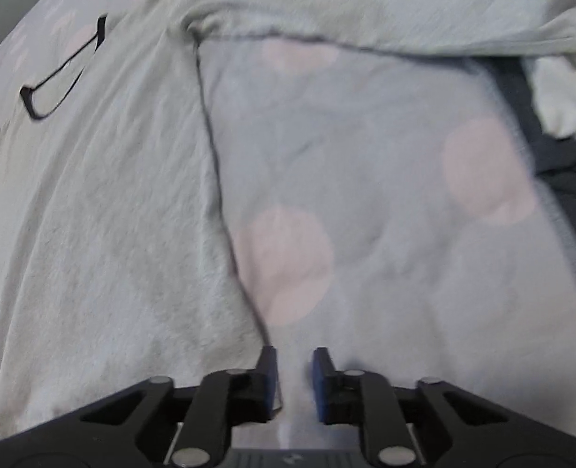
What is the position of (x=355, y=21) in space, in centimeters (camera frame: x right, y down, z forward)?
(5.4, -17.8, 24.8)

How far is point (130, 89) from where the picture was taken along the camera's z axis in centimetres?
31.5

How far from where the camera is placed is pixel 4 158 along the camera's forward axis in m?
0.403

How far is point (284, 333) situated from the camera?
0.199 m

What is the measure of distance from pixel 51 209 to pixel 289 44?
28.4 cm

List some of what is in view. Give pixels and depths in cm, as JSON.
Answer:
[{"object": "sleeve", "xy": [394, 22], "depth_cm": 23.7}]

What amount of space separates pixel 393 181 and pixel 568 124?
126 millimetres

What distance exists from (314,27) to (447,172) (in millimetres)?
168

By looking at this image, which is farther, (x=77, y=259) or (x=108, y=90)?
(x=108, y=90)

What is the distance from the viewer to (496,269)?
0.558 ft

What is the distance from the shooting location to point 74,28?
0.450m

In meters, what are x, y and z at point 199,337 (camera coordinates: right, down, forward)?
(-0.057, 0.066, 0.212)

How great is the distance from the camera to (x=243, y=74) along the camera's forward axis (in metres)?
0.267

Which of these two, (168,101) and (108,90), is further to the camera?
(108,90)

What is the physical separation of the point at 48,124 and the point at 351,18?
38.8 cm

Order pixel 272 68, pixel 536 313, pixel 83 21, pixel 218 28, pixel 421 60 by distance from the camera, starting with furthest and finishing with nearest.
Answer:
pixel 83 21, pixel 218 28, pixel 272 68, pixel 421 60, pixel 536 313

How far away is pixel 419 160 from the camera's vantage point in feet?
0.662

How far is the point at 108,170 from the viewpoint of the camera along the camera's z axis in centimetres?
28.7
